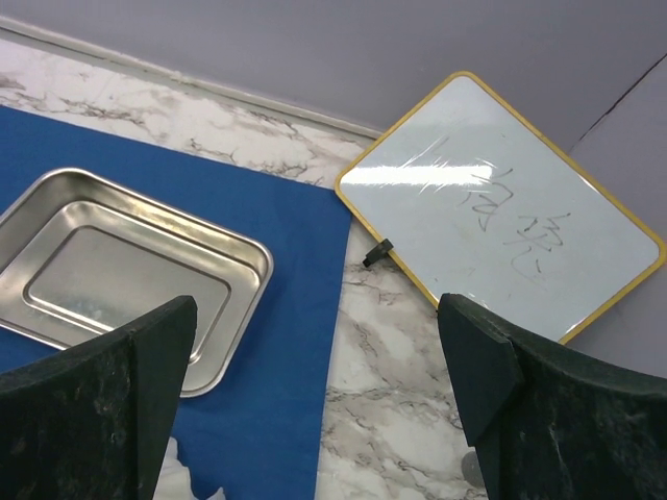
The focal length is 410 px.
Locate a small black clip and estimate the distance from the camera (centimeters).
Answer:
(377, 253), 45.4 centimeters

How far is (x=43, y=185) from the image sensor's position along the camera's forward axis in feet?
1.262

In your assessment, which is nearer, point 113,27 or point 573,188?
point 573,188

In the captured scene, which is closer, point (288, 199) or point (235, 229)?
point (235, 229)

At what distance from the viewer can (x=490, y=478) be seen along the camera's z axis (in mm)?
104

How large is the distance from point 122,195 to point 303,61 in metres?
0.289

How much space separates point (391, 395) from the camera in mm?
410

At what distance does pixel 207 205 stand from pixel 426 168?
25.2 centimetres

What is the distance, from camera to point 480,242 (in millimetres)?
444

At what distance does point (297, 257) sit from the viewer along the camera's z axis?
454 millimetres

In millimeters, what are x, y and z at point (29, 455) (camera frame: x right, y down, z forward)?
(-50, 33, 66)

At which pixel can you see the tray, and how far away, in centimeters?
(125, 276), 40.2 centimeters

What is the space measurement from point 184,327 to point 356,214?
1.180 ft

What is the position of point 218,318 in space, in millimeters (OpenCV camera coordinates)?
(-115, 65, 403)

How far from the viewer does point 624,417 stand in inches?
2.22

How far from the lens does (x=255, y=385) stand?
37.8 centimetres

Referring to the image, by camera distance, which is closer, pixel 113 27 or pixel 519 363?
pixel 519 363

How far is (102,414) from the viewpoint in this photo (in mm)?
87

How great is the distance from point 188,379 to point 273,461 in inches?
4.12
